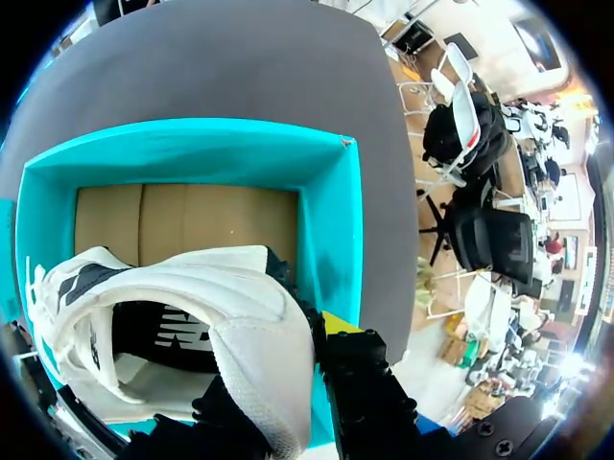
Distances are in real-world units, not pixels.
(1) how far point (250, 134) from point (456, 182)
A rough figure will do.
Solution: 1255 mm
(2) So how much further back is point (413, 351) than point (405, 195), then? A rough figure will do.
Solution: 1017 mm
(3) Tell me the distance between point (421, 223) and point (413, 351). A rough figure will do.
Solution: 1086 mm
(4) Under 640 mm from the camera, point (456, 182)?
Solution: nope
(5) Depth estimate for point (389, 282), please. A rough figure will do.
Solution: 319 mm
